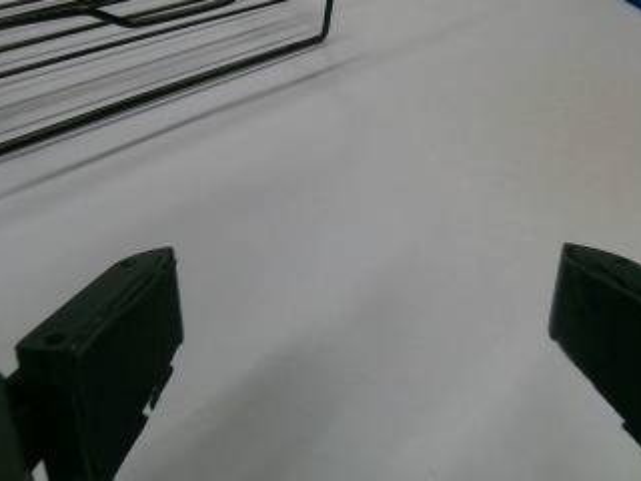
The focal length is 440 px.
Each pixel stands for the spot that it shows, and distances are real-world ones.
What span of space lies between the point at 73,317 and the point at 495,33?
318 millimetres

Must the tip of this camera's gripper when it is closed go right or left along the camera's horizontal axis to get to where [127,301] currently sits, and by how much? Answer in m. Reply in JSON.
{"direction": "left", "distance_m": 0.042}

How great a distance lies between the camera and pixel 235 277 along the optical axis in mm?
163

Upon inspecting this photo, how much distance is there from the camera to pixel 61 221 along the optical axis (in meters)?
0.17

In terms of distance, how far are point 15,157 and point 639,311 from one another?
0.23 m

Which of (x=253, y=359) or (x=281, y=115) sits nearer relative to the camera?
(x=253, y=359)

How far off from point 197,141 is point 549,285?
167mm

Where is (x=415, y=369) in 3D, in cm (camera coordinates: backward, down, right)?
(-14.8, 4.4, 3.2)

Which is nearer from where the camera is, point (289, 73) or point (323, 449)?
point (323, 449)

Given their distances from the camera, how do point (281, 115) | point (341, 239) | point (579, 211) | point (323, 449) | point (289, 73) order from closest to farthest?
point (323, 449) → point (341, 239) → point (579, 211) → point (281, 115) → point (289, 73)

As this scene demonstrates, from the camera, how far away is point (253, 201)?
187mm

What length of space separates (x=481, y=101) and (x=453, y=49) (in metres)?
0.06

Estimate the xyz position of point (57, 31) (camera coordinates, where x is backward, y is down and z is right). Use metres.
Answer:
(-0.253, -0.123, -0.154)

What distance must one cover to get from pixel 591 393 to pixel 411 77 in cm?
18.7

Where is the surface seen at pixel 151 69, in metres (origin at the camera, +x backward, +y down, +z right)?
(-0.239, -0.094, -0.093)

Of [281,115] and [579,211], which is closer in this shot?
[579,211]

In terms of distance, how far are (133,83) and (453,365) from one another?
209mm

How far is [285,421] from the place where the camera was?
0.440 feet

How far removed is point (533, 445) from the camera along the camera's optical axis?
0.14 m

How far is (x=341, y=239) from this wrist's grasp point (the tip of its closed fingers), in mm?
65

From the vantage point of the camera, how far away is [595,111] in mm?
249

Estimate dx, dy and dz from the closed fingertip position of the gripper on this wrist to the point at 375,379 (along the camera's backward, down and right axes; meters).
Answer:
(-0.031, 0.039, 0.009)

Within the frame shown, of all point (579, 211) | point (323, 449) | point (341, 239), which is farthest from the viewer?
point (579, 211)

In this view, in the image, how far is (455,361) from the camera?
0.493ft

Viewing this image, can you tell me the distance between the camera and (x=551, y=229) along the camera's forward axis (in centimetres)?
19.1

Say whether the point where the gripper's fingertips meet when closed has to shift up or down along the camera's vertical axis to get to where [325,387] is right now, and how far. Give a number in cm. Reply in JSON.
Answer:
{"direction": "down", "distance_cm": 4.0}

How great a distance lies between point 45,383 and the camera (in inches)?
2.37
